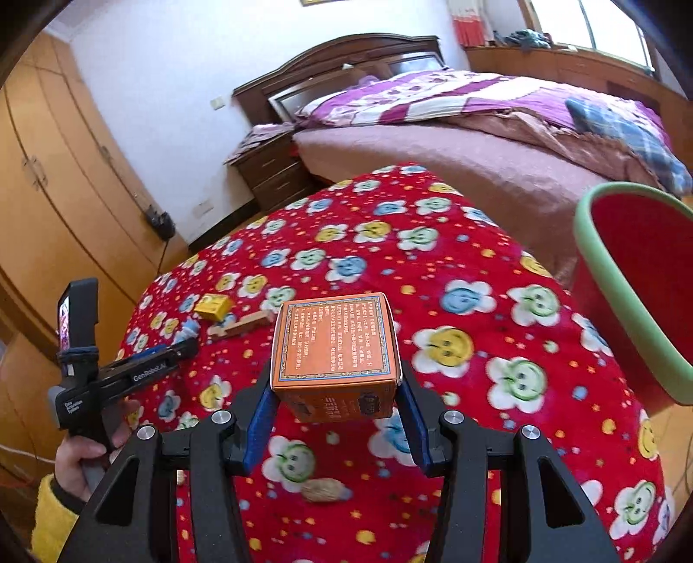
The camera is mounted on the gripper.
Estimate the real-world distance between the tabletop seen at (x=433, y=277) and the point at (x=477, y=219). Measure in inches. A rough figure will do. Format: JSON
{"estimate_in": 3}
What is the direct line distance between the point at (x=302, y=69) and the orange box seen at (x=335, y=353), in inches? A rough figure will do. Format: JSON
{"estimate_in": 88}
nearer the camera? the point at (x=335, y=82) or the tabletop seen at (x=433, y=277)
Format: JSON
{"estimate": "tabletop seen at (x=433, y=277)"}
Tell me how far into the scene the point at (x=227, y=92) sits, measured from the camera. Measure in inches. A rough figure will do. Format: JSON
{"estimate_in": 54}
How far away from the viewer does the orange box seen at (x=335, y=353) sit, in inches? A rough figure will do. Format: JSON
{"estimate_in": 4}
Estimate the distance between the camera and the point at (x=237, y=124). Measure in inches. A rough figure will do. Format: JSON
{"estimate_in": 61}
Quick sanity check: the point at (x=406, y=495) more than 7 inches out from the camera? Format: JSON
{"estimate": false}
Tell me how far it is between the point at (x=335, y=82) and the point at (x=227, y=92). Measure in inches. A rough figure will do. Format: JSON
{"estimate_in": 32}
